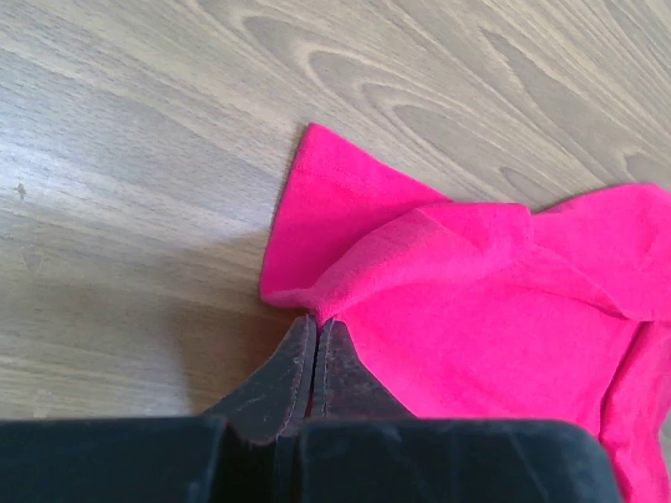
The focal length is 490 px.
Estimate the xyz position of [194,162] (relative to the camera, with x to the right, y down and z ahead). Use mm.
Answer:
(-63, -39, 219)

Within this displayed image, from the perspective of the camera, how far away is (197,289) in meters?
0.22

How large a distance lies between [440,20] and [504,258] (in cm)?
14.6

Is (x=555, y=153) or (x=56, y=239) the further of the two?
(x=555, y=153)

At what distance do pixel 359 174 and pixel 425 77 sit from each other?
7.7cm

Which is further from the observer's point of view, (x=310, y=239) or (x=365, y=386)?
(x=310, y=239)

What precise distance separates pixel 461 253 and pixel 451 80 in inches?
4.21

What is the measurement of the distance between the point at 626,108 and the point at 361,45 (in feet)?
0.87

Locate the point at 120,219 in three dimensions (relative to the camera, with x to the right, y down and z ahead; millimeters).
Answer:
(-90, -13, 204)

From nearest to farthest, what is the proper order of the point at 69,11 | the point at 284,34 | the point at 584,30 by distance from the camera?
the point at 69,11 < the point at 284,34 < the point at 584,30

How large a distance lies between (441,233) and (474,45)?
0.13 meters

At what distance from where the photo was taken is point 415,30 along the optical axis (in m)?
0.28

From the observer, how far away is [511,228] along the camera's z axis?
0.971 feet

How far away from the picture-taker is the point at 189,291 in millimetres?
221

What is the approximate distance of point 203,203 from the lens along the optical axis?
22.2cm

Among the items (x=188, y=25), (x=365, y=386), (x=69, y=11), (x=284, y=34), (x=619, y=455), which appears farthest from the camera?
(x=619, y=455)

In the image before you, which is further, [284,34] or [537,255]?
[537,255]

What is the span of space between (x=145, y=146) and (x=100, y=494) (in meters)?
0.20

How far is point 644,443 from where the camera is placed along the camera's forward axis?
43.4 cm

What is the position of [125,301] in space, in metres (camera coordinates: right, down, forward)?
(-0.089, 0.022, 0.206)

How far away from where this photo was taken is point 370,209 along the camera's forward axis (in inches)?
10.42

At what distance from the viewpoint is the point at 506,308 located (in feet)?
1.08

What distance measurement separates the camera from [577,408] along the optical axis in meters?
0.39
